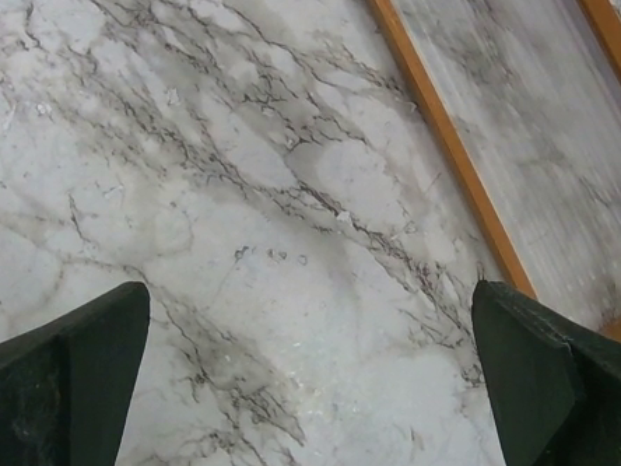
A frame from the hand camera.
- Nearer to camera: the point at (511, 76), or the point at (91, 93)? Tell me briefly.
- The nearer one is the point at (91, 93).
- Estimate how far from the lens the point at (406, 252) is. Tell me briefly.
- Approximately 33.9 cm.
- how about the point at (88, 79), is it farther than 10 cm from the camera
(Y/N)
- Y
